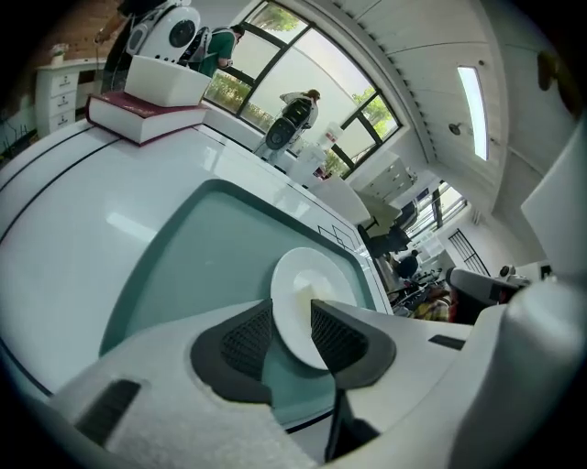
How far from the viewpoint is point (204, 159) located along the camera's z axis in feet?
0.656

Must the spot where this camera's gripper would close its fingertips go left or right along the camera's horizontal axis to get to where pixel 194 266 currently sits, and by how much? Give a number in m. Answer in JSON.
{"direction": "left", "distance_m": 0.096}

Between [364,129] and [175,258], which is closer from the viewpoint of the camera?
[175,258]

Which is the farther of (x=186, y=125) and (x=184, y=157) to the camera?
(x=186, y=125)

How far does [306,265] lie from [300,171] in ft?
7.966

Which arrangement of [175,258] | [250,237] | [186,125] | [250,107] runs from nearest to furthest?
[175,258], [250,237], [186,125], [250,107]

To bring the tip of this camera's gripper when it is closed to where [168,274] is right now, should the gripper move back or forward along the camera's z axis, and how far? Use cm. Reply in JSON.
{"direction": "back", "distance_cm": 2.3}

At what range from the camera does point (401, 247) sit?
6.760 feet

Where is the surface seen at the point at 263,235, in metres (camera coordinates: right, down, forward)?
(-0.040, 0.007, 0.184)

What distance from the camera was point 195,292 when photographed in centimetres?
9.4

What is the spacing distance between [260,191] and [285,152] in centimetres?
262.8

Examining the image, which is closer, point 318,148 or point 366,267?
point 366,267

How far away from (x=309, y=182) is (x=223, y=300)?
292.0 centimetres

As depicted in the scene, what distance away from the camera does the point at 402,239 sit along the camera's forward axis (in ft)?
6.985

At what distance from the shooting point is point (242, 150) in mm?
314

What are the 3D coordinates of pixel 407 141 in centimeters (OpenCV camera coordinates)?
(243.4, -191.7, 212.7)

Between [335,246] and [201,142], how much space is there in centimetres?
35.5

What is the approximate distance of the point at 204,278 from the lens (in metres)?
0.107

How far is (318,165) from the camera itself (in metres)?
2.260

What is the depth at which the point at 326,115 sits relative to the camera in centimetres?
216.3

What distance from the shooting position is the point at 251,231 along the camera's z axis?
0.176 metres

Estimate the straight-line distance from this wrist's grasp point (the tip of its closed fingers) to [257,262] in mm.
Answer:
68

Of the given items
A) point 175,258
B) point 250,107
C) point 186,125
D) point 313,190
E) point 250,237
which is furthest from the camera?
point 250,107

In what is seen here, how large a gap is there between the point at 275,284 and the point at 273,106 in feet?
9.789

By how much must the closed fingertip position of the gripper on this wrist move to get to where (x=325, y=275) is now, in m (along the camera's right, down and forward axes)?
(0.042, 0.017, 0.102)

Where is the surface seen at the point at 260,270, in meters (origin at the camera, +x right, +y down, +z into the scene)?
(-0.037, 0.044, 0.149)

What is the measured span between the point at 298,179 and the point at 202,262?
254.7 centimetres
